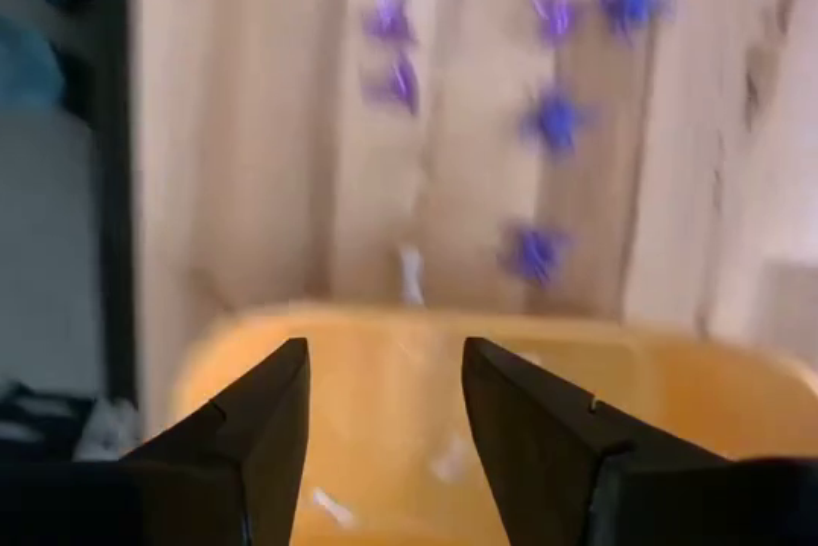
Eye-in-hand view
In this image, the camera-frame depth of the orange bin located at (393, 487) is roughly 23.6 centimeters.
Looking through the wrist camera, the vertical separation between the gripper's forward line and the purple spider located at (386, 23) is 8.2 centimeters up.
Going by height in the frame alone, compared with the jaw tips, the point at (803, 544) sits lower.
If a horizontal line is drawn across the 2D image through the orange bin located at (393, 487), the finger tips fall above it.
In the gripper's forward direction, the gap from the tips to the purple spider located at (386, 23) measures 13.5 centimeters.
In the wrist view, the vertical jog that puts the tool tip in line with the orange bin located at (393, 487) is 12.4 centimeters down.
